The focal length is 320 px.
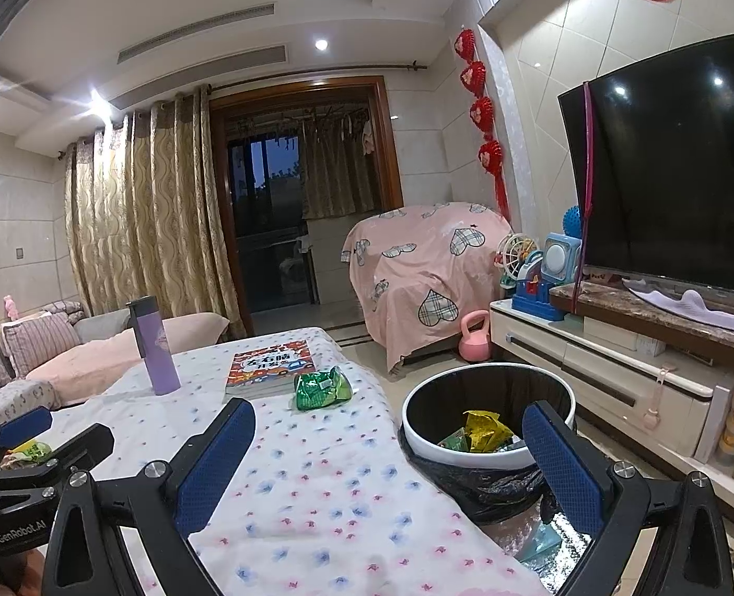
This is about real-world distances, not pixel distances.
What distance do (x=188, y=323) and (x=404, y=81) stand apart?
2.57 metres

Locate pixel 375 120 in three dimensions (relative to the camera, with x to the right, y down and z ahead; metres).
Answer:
(0.057, -1.523, 2.458)

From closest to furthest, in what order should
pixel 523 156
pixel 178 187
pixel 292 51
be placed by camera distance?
pixel 523 156
pixel 292 51
pixel 178 187

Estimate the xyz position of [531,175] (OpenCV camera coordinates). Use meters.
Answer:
(0.880, -0.675, 1.496)

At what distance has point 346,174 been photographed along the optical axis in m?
3.71

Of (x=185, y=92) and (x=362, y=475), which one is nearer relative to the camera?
(x=362, y=475)

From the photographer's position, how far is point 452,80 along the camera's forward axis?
200.5cm

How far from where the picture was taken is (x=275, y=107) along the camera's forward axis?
2465 millimetres

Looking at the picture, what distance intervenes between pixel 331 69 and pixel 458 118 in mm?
1167

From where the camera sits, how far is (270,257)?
3.77m

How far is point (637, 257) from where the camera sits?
803 mm

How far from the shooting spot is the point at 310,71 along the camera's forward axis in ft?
7.22

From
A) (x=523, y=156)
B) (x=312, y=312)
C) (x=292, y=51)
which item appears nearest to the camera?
(x=523, y=156)

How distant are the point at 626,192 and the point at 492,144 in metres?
0.92

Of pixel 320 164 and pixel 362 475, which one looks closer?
pixel 362 475

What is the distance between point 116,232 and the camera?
2.06 meters

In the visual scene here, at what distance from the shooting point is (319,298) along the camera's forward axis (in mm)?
3905

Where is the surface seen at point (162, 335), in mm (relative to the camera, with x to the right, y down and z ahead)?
(-413, 72, 549)

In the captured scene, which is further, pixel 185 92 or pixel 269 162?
pixel 269 162

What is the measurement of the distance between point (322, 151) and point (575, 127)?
3219 mm

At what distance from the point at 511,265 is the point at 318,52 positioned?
2.12 metres

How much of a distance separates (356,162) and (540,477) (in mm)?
3938

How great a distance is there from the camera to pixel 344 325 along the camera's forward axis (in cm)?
282.7
